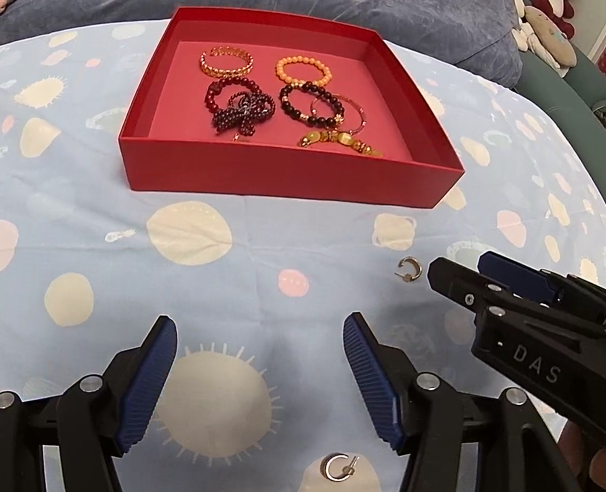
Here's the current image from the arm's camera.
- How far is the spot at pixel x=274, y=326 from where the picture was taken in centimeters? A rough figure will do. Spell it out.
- eighteen centimetres
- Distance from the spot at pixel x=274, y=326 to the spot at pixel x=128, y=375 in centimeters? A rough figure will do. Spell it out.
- eleven centimetres
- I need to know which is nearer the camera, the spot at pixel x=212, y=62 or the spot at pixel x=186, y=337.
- the spot at pixel x=186, y=337
